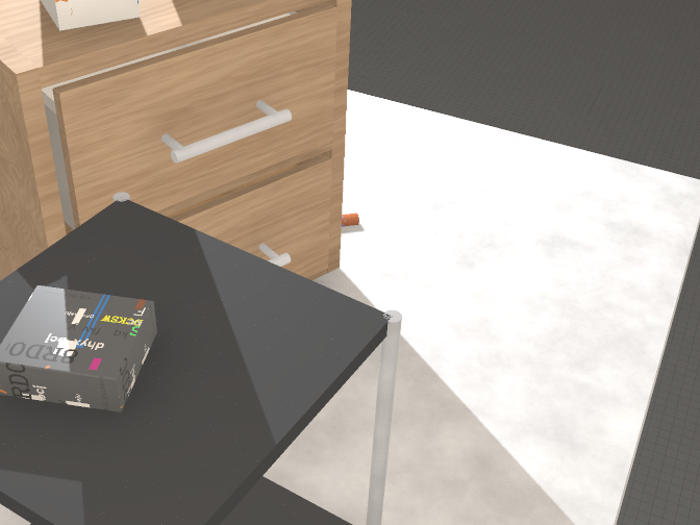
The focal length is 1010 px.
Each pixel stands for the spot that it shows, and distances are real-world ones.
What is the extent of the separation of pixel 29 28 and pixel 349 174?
547 mm

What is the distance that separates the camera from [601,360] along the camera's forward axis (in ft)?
3.44

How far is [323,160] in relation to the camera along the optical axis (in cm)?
102.3

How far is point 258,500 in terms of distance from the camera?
87.5 centimetres

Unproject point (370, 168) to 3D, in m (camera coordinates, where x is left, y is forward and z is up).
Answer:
(-0.026, 1.310, 0.122)

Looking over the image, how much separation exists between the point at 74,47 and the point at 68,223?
16.6 cm

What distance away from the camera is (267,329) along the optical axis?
26.74 inches

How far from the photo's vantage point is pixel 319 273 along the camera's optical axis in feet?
3.71

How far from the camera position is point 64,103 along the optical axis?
0.79 meters

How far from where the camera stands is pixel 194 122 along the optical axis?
0.88 m

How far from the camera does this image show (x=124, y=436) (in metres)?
0.60

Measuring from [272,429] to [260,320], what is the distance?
9.8cm

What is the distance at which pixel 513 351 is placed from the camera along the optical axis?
105.3 centimetres

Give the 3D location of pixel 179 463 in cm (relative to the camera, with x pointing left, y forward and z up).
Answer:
(9.9, 58.8, -11.7)

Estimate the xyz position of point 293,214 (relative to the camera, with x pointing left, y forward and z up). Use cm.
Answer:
(5.8, 103.1, 4.9)

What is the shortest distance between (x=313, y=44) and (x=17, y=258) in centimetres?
34.4
